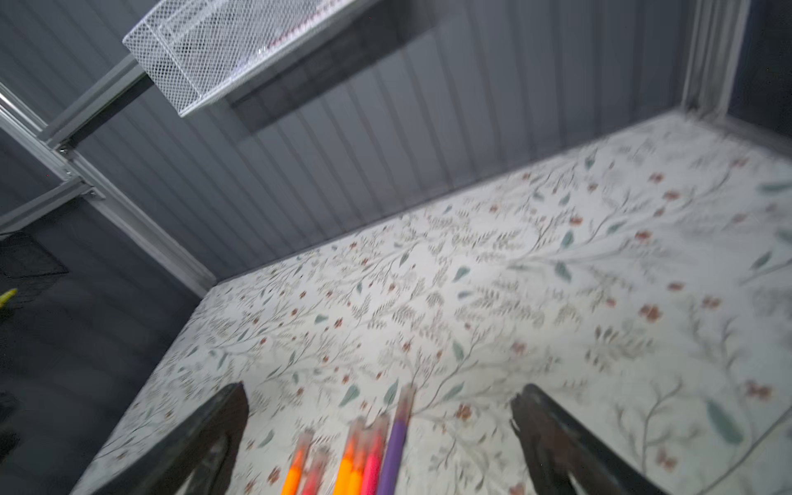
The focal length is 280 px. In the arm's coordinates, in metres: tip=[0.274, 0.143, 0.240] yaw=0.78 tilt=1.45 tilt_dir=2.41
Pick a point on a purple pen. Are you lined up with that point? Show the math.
Purple pen: pixel (394, 446)
Going straight down, the gripper lands: below the image
Gap right in the image ≈ -0.084 m
Gap up in the image ≈ 0.076 m
Image right, in the arm's axes = (cos(yaw), sin(yaw)) = (cos(0.78), sin(0.78)) = (0.711, 0.703)
Image up, in the arm's axes = (-sin(yaw), cos(yaw)) = (-0.703, 0.711)
Move = gap right × image right + gap up × image up = -0.084 × (0.711, 0.703) + 0.076 × (-0.703, 0.711) = (-0.113, -0.005) m
Goal = tip + move = (0.274, 0.143) + (-0.113, -0.005) = (0.161, 0.138) m
Length of the move = √((-0.113)² + (-0.005)²) = 0.113 m
Lined up (within 0.02 m)? 0.113 ≥ 0.02, so no
